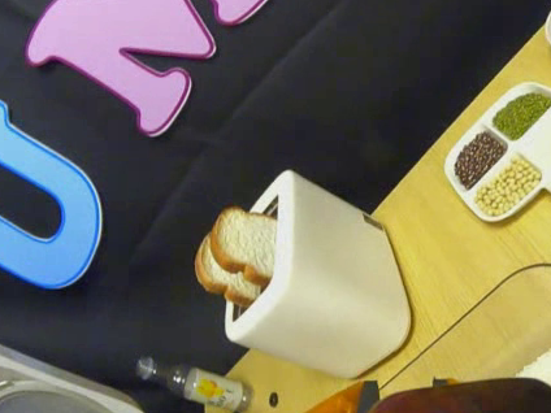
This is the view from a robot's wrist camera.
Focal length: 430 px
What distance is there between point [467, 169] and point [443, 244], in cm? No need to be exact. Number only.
11
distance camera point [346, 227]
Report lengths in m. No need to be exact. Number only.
0.45
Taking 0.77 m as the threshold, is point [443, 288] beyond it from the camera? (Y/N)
N
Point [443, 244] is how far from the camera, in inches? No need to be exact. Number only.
17
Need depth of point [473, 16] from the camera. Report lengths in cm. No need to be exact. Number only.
54
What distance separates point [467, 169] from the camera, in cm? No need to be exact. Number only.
44
